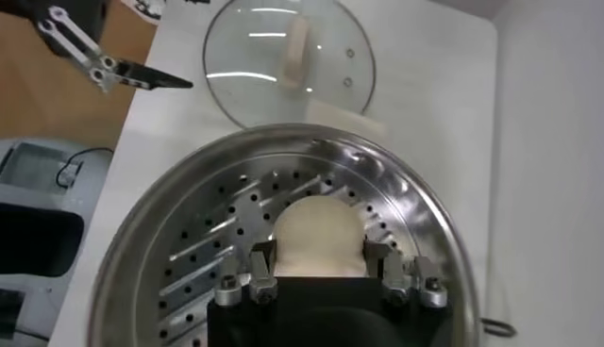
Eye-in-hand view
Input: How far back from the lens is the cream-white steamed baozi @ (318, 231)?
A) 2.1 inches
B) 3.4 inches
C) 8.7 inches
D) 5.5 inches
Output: C
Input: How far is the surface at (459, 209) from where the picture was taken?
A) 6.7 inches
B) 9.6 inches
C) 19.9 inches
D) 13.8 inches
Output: C
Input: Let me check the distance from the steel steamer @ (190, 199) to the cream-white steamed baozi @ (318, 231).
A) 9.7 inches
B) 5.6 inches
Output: B
